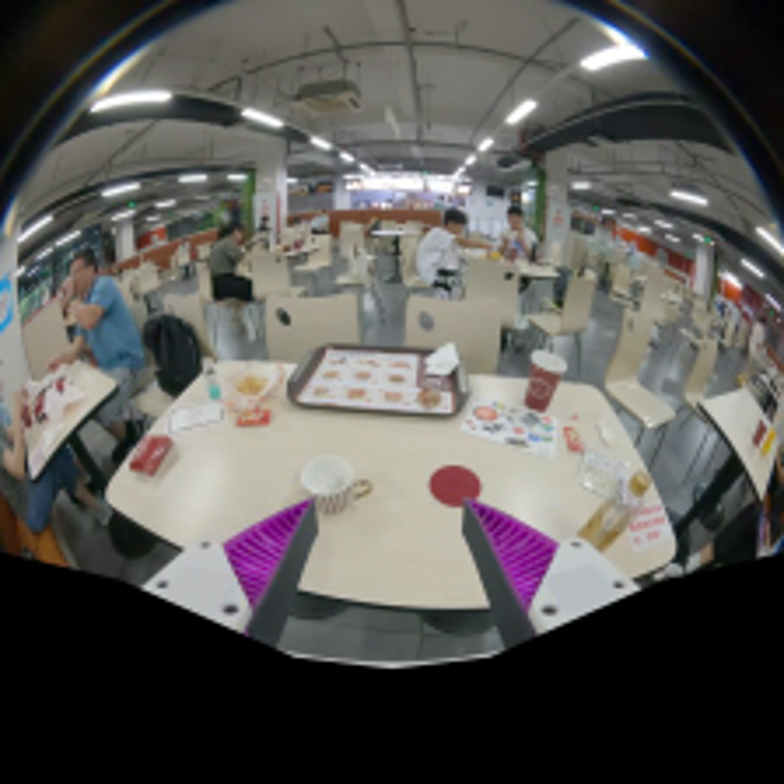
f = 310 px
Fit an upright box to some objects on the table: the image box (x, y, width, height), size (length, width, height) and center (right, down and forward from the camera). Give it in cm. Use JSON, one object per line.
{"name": "white striped mug", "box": [301, 455, 73, 59], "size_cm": [9.5, 8.3, 6.0], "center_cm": [-9.2, 14.9, 45.4]}

